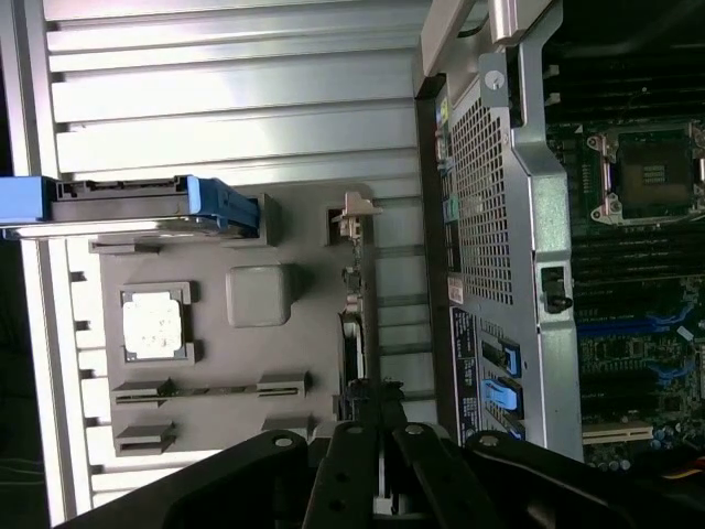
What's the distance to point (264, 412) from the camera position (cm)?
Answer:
Somewhere near 35 cm.
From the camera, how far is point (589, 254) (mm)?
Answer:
Close to 332 mm.
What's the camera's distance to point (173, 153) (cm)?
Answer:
The camera is 35 cm from point (173, 153).
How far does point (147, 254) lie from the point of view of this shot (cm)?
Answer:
Maybe 34 cm.
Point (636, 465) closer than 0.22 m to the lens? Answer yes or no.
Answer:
No
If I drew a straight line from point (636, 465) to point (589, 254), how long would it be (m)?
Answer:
Just about 0.17 m.
